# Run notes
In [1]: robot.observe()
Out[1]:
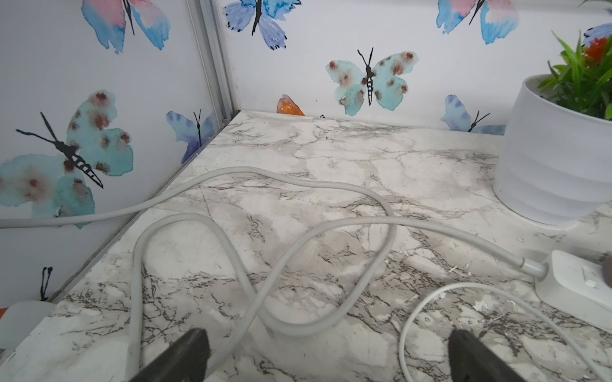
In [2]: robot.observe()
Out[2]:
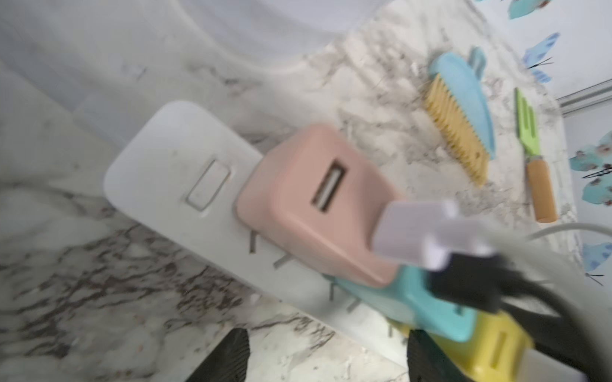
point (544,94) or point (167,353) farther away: Point (544,94)
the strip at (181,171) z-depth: 4.1 in
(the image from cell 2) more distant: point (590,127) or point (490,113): Point (590,127)
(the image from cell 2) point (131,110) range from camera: 4.2 in
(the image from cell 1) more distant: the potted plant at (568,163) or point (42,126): Point (42,126)
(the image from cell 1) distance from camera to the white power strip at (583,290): 6.8 in
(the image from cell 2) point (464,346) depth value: 3.5 in
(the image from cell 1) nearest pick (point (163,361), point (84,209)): Point (163,361)
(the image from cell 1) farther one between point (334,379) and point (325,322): Point (325,322)
